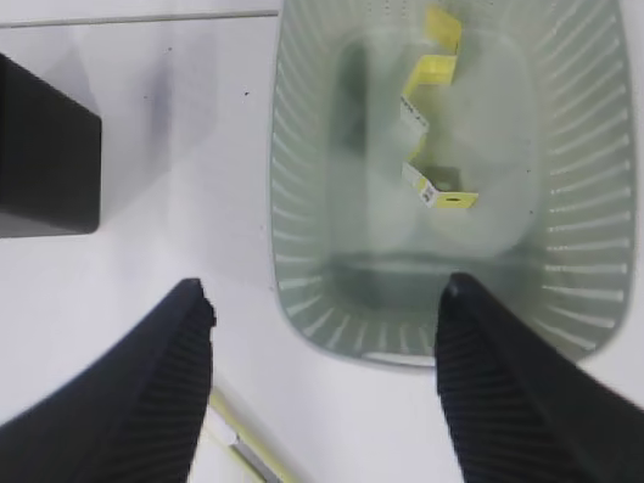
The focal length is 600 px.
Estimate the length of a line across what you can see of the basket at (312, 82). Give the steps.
Actual span ≈ 15.6 cm
Edge pixels: (272, 133), (634, 133)
Span in the image = 634 - 272 = 362 px
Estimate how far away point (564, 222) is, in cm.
30.8
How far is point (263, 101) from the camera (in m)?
0.361
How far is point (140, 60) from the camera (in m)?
0.373
